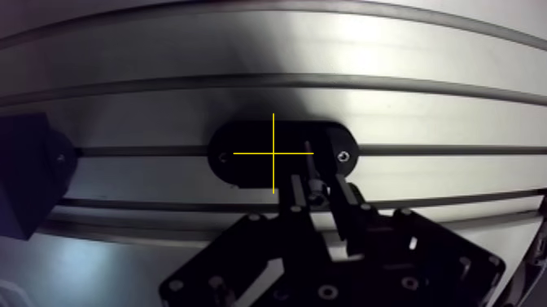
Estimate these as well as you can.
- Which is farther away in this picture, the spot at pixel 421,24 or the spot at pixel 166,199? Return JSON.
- {"result": "spot at pixel 166,199"}
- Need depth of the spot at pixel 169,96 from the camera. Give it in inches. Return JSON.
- {"result_in": 8}
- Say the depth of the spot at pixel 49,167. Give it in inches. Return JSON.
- {"result_in": 8}
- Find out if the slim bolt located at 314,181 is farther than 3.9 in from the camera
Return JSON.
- {"result": true}
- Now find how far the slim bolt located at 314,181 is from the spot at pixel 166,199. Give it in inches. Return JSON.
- {"result_in": 5}
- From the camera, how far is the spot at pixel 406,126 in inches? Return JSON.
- {"result_in": 8}
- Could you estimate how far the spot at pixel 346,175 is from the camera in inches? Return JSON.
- {"result_in": 8}
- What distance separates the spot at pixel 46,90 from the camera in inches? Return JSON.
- {"result_in": 8}
